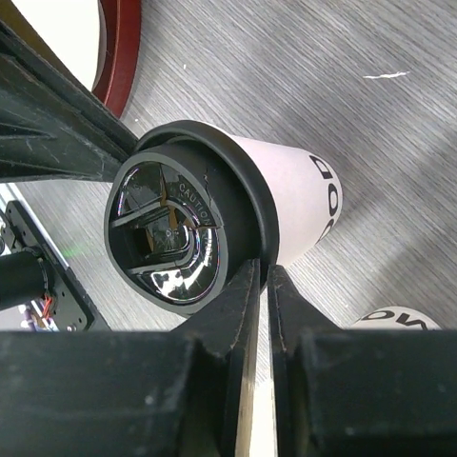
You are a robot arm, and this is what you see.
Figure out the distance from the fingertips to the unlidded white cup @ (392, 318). About 4.1 in.
